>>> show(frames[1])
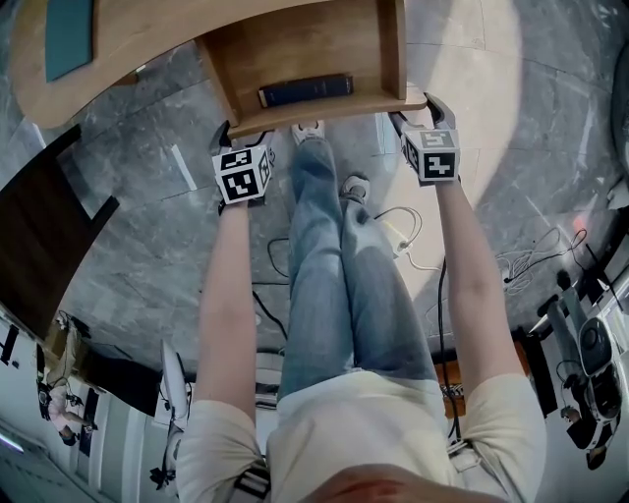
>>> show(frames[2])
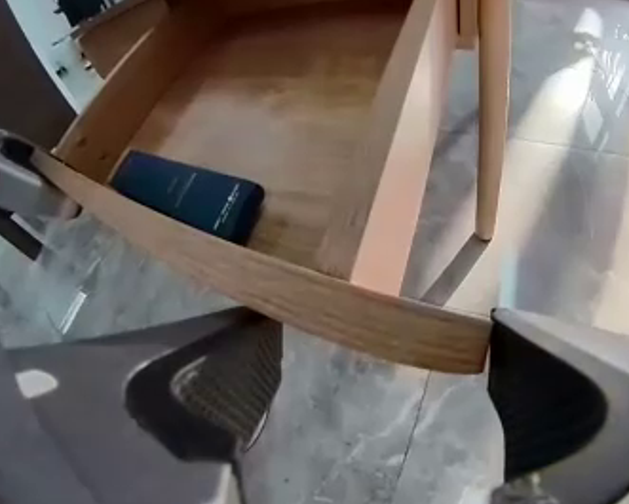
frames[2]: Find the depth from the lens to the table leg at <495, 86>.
8.6 in
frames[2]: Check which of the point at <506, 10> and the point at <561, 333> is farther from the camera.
The point at <506, 10>
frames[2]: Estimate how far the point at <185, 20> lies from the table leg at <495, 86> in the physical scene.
15.2 in
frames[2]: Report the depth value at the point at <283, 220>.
7.4 in
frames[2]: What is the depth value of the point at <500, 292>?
14.9 in
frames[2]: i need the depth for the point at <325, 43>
8.8 in
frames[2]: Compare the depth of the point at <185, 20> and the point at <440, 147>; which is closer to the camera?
The point at <185, 20>
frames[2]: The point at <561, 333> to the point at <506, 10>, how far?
10.7 in
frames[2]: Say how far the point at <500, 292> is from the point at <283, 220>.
14.2 in
